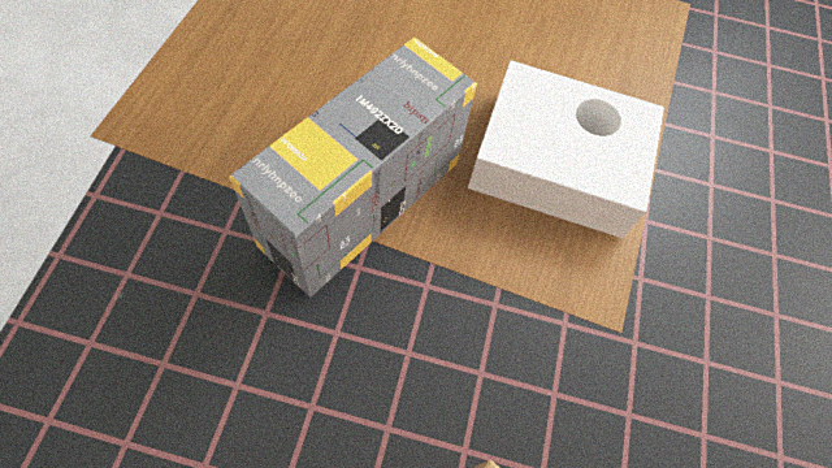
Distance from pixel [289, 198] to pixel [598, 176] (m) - 0.159 m
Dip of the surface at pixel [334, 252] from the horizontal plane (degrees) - 90°
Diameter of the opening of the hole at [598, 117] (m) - 0.025 m
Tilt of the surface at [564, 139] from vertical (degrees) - 90°
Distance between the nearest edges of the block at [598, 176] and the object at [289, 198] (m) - 0.010 m
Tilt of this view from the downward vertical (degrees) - 27°
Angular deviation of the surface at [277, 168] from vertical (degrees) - 90°
